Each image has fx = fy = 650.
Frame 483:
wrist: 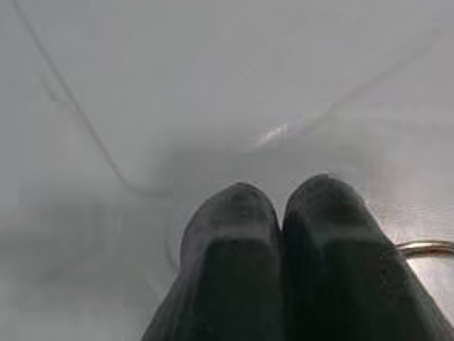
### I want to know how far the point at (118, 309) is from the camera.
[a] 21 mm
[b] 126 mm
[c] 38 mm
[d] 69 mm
[b]

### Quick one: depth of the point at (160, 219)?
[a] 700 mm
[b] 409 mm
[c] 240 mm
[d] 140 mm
[d]

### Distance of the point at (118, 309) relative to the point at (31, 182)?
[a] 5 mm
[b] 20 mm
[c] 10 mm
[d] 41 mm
[d]

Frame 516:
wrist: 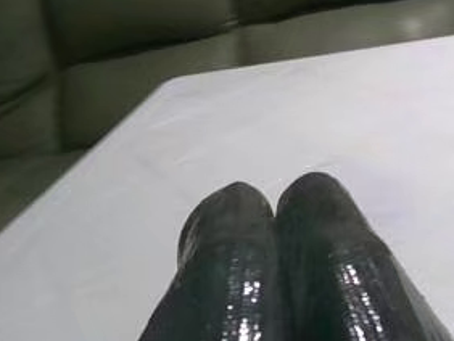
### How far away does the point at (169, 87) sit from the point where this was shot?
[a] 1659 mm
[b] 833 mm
[b]

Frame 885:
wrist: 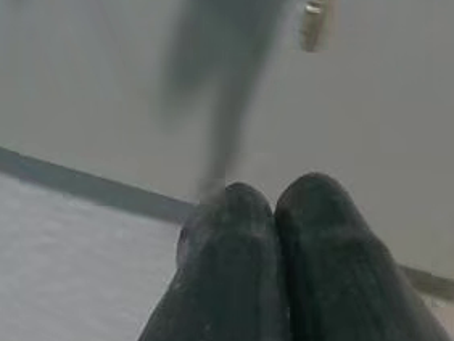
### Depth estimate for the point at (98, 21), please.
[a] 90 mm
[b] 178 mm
[b]

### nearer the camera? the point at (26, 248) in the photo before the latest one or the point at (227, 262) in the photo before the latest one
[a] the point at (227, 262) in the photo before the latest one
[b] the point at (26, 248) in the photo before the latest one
[a]

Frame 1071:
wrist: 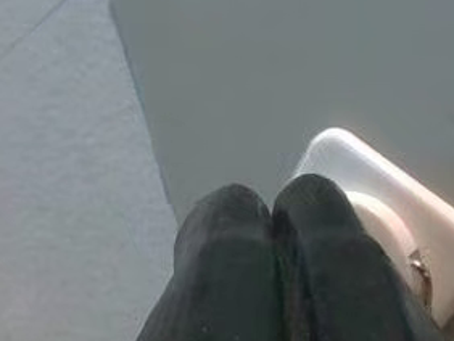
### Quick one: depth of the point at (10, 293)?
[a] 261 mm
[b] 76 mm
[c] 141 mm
[a]

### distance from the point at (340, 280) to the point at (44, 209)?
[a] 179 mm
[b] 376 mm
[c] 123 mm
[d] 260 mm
[a]

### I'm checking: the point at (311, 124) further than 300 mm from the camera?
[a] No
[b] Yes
[a]

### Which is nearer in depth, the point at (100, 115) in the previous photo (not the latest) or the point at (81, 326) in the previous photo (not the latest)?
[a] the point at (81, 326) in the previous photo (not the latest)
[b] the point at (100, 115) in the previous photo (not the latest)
[b]

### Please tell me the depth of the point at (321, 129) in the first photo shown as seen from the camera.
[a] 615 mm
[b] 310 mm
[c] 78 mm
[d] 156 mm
[d]

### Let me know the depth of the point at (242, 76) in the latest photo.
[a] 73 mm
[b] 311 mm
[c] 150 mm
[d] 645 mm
[c]

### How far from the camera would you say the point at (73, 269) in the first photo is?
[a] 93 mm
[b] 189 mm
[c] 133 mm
[c]

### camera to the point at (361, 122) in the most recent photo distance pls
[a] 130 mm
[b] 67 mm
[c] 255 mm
[a]

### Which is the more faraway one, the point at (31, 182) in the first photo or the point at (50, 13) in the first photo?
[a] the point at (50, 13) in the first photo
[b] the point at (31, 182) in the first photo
[a]

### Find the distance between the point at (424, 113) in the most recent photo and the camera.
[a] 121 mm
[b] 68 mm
[a]

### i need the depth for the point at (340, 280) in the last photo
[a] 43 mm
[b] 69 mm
[b]

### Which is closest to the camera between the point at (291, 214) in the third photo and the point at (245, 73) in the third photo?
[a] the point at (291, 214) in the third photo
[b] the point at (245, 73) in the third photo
[a]

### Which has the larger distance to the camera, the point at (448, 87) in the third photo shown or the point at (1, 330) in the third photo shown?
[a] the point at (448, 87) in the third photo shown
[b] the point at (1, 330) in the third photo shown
[b]

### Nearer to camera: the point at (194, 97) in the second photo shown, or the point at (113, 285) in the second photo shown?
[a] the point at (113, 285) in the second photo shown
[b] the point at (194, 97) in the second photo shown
[a]

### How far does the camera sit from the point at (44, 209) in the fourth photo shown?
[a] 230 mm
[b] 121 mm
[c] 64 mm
[a]

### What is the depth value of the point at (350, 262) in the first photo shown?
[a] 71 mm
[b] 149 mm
[a]

